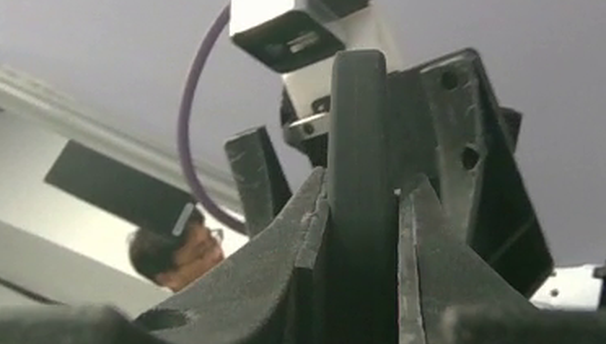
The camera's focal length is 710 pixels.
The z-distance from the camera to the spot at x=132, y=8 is 0.839 m.
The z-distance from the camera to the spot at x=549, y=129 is 0.796 m.
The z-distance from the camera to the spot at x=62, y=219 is 3.597 m.
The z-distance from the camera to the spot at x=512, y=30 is 0.747 m.
